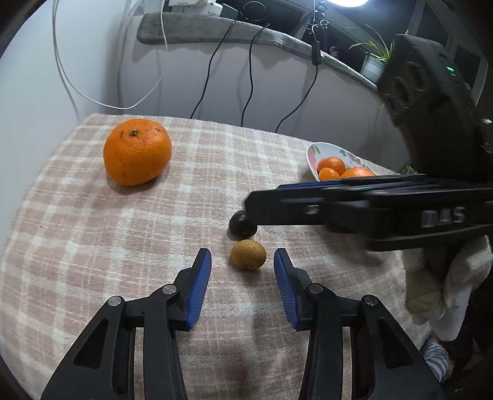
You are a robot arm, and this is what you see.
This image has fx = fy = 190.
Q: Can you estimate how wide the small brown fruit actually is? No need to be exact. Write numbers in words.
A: twenty-seven millimetres
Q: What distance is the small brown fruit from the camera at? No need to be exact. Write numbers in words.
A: one hundred thirty-seven millimetres
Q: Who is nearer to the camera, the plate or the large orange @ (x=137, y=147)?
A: the large orange
